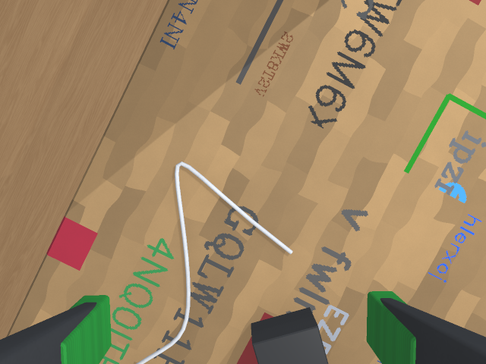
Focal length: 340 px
Q: How far are the tips of the gripper jaws from the point at <78, 241>?
A: 6.4 inches
Q: To aim at the point at <292, 1>, must I shift up or down in what my camera sees?
A: up
Q: What is the forward (approach-axis) distance from the jaw tips to the point at <292, 1>?
A: 4.5 inches
Q: Give the distance from the end effector fingertips to the point at <153, 115>.
A: 6.2 inches
Q: how much to nudge the hand left or right for the point at <292, 1>
A: right: 1.4 inches
